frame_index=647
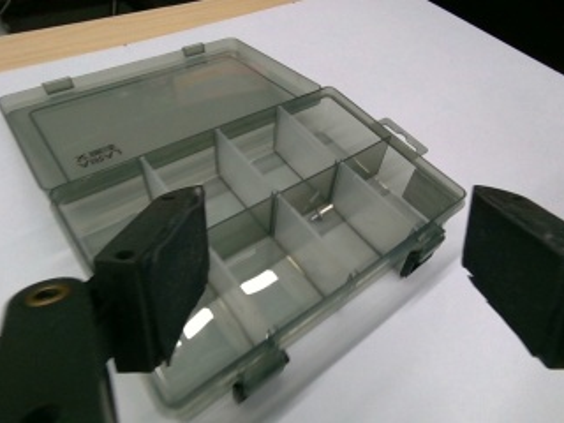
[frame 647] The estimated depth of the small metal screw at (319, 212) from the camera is 0.255 m.
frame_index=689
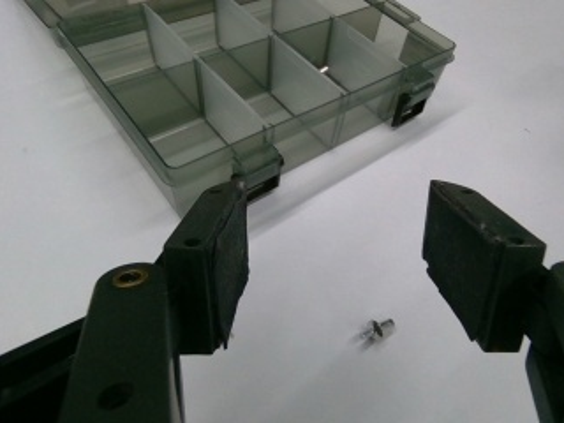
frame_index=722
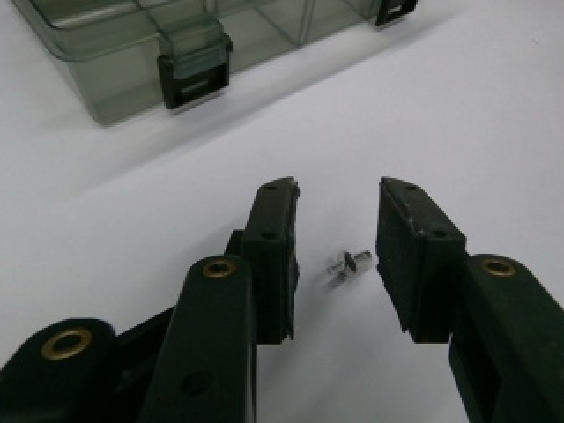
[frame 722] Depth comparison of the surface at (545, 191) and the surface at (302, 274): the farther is the surface at (545, 191).
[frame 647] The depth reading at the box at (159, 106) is 0.310 m.
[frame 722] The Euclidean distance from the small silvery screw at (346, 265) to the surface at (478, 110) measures 0.112 m.
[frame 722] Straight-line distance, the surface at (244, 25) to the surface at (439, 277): 0.120 m.
